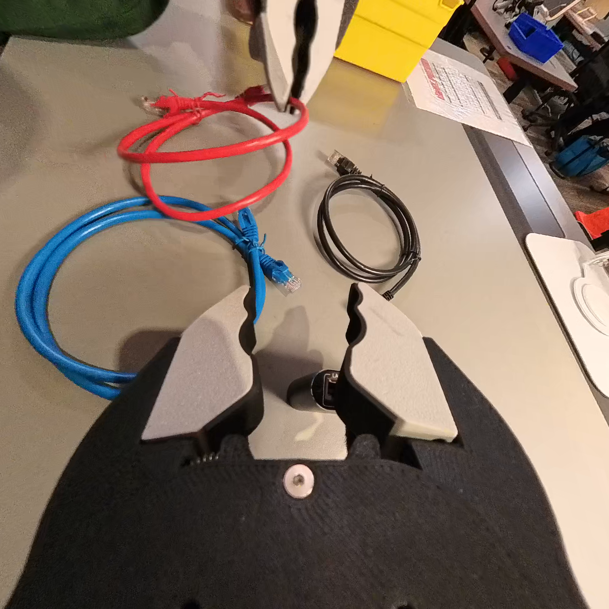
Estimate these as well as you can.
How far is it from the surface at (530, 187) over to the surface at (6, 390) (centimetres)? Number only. 66.6
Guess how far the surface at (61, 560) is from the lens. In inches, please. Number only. 1.7
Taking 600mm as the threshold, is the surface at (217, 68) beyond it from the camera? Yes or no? No.
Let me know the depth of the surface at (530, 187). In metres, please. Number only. 0.435
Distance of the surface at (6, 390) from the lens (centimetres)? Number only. 13.5
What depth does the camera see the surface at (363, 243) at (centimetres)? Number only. 26.0
